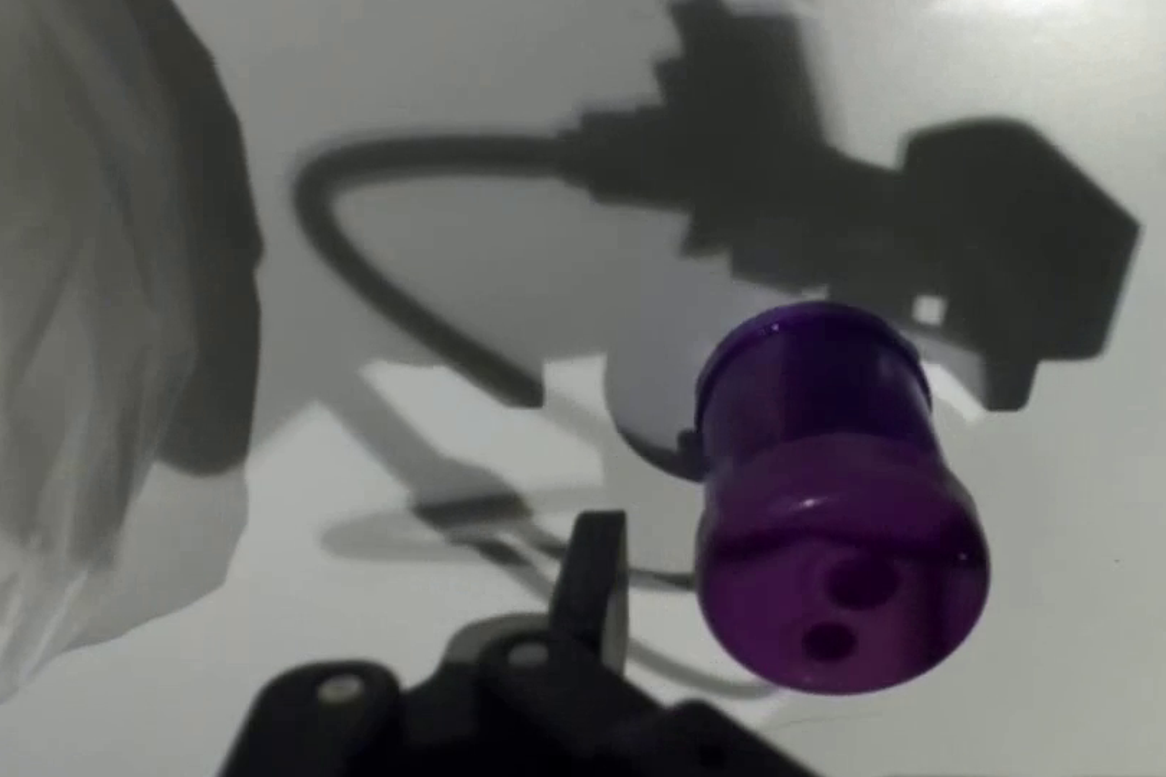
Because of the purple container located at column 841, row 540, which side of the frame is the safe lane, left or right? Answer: left
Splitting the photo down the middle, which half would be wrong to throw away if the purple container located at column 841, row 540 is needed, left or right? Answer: right
